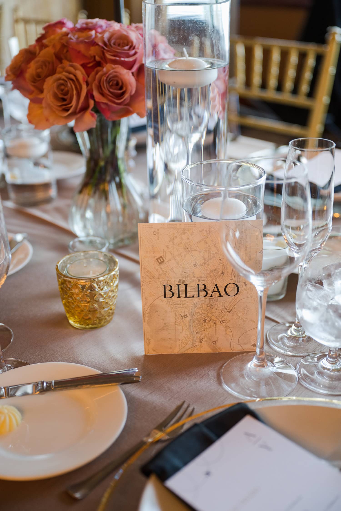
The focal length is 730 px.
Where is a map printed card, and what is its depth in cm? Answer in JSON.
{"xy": [196, 288], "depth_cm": 72.4}
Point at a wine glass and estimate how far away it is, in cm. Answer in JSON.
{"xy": [251, 266], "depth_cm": 66.7}
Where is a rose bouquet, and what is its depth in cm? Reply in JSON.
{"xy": [81, 73], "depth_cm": 82.7}
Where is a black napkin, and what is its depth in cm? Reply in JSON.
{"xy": [194, 442], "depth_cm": 59.0}
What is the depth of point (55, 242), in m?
0.98
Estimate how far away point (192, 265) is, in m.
0.72
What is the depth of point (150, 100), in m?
0.86
